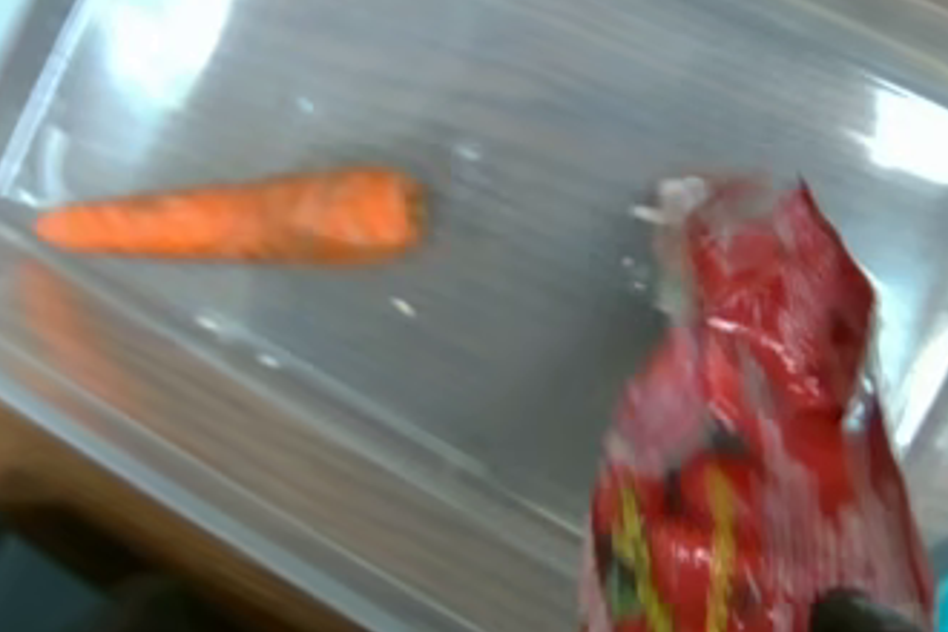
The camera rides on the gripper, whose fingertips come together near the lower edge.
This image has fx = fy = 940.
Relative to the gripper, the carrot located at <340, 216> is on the left.
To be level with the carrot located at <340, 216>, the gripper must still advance 0.18m.
